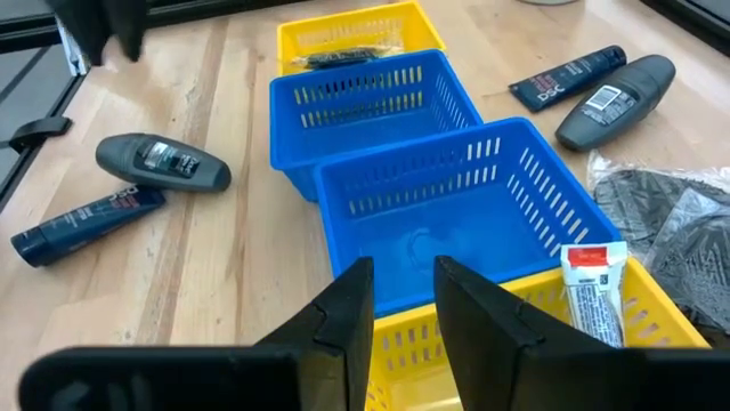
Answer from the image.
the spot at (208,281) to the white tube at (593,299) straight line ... 241 mm
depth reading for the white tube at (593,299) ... 172 mm
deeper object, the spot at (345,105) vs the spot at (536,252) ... the spot at (345,105)
